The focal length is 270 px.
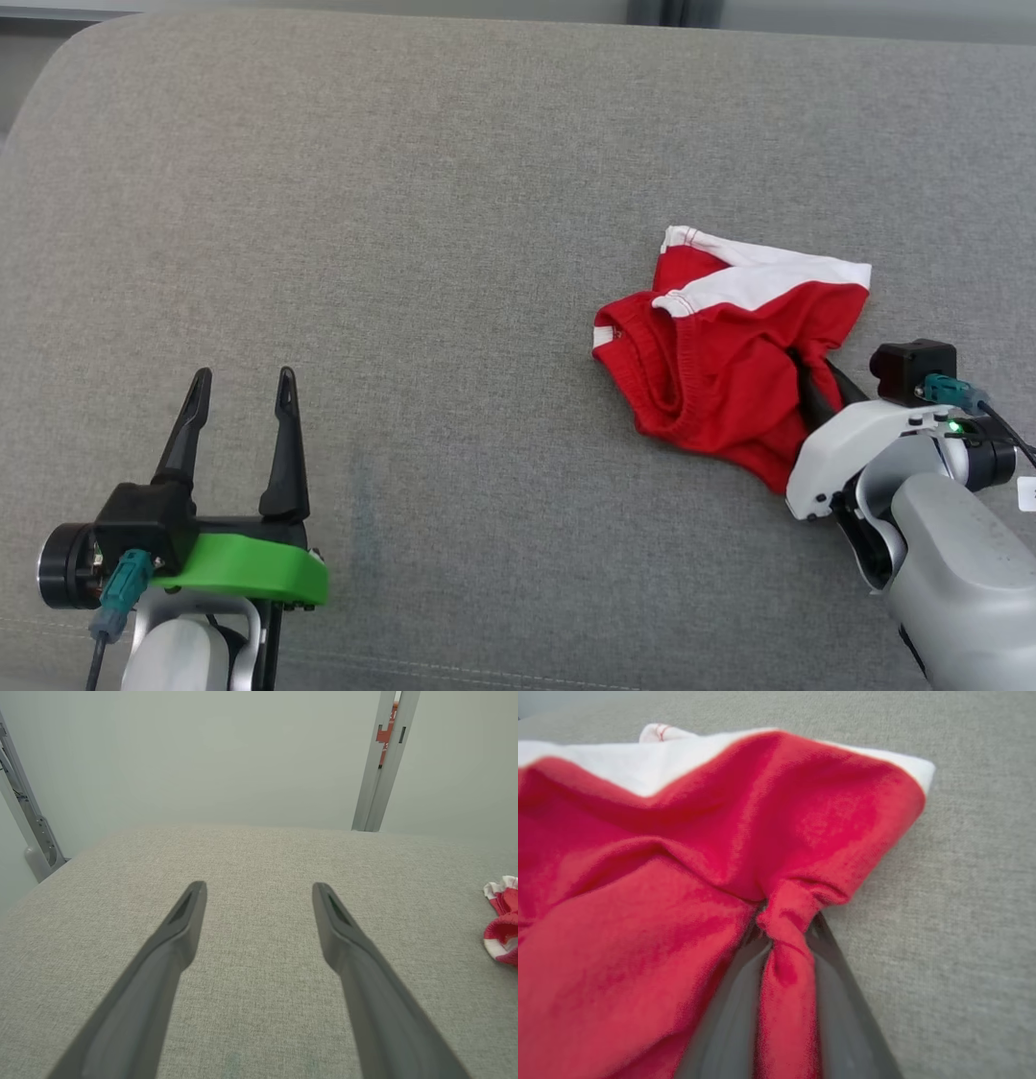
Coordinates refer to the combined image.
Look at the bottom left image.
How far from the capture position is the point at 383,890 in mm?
292

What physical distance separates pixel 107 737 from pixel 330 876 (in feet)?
2.291

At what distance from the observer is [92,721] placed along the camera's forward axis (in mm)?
630

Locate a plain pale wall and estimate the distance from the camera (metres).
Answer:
(200, 755), 0.661 metres

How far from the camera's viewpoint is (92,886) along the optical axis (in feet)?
1.007

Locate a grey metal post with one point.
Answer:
(386, 761)

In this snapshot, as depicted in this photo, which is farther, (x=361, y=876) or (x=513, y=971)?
(x=361, y=876)

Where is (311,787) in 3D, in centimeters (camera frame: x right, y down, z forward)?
(13.8, -25.6, 68.5)

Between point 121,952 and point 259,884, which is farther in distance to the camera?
point 259,884

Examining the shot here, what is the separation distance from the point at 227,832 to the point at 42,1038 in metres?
0.337

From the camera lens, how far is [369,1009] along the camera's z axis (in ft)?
0.220

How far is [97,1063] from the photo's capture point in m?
0.048

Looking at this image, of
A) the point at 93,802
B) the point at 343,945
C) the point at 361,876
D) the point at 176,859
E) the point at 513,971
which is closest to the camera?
the point at 343,945

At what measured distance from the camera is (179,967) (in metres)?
0.078

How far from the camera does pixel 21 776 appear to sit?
72.8cm

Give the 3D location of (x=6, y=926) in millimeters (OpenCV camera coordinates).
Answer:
(-268, 44, 262)

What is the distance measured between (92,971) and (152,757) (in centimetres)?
63.5

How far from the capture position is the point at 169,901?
0.277 metres

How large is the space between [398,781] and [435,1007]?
62.1 centimetres
